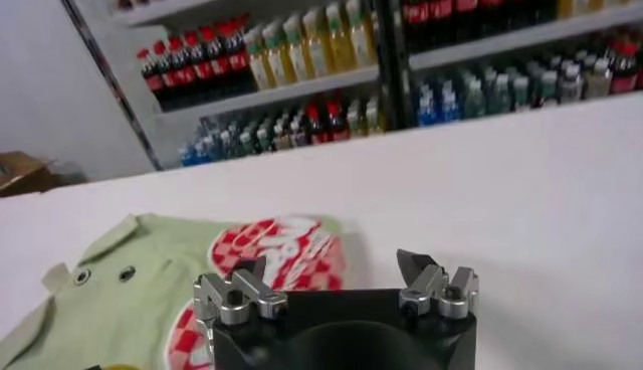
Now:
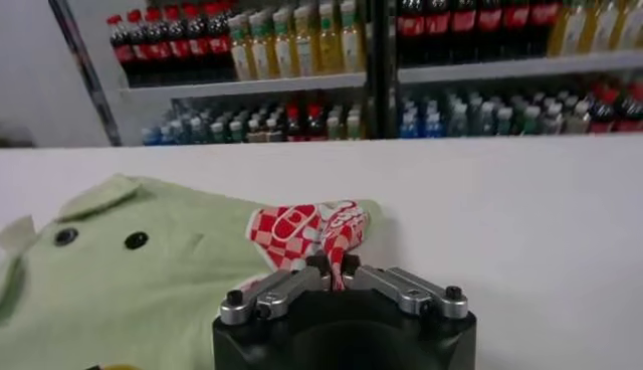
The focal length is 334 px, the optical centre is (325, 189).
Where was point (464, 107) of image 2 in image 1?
[479, 83]
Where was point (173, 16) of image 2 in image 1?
[193, 41]
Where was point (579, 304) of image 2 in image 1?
[565, 246]
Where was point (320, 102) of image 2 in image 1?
[338, 97]
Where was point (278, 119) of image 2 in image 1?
[301, 121]
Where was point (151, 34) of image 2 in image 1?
[176, 62]
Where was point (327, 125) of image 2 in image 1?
[347, 120]
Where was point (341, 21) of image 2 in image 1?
[348, 20]
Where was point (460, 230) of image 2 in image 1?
[470, 202]
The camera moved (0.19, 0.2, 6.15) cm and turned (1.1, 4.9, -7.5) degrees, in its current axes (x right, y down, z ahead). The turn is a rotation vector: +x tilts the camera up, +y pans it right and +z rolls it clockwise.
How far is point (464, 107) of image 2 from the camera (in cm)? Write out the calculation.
Match in image 1: (479, 83)
Lens distortion: small
Corrected for the turn = (479, 83) rotated by (-1.1, -4.9, 7.5) degrees = (456, 112)
Disparity in x = 456 - 464 = -8 px, too small to triangulate
Estimated depth ≈ 105.7 cm
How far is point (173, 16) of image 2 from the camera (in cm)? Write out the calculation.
Match in image 1: (193, 41)
Lens distortion: small
Corrected for the turn = (193, 41) rotated by (-1.1, -4.9, 7.5) degrees = (181, 25)
Disparity in y = 25 - 16 = 9 px, too small to triangulate
Estimated depth ≈ 108.4 cm
